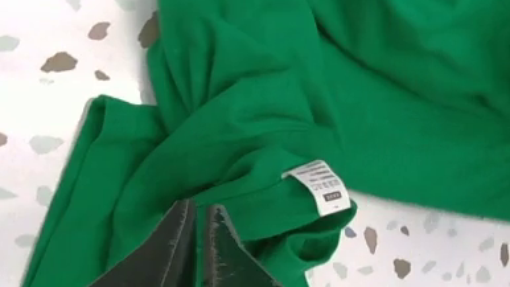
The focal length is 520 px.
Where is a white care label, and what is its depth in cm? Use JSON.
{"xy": [317, 176], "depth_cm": 26.1}
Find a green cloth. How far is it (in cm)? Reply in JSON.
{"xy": [315, 42], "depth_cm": 30.8}
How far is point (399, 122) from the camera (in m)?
0.352
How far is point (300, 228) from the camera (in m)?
0.265
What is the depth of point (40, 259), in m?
0.271
